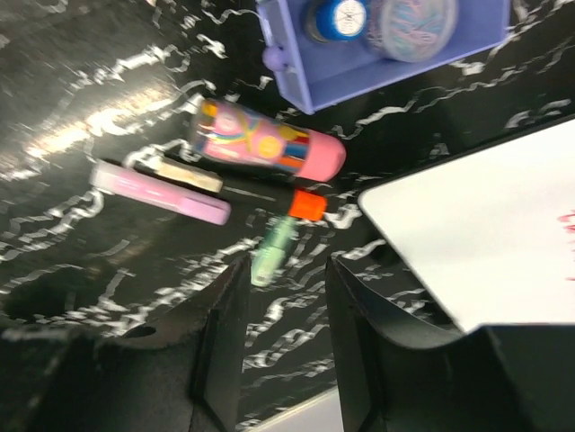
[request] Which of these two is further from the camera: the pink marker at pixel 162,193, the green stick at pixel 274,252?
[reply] The green stick.
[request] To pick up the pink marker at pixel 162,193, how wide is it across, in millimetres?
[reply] 24 mm.
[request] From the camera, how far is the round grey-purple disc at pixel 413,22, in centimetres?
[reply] 26.6 cm.
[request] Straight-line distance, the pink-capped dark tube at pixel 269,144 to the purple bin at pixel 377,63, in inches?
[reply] 4.8 in.
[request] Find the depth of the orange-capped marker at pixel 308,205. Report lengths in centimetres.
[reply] 34.8 cm.
